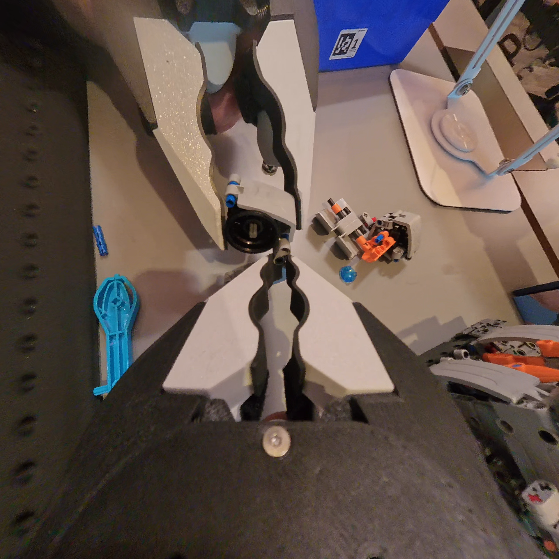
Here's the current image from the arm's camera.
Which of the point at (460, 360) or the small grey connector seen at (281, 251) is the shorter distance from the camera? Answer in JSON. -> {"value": "small grey connector seen at (281, 251)"}
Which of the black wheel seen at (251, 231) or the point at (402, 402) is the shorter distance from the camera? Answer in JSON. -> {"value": "point at (402, 402)"}
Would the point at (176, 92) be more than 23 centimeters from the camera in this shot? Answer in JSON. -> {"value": false}
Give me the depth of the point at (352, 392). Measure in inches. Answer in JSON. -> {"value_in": 2.5}
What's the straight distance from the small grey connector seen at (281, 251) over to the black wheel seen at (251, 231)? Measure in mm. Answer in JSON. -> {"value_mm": 20}
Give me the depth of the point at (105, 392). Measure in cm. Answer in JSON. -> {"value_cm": 14.2}
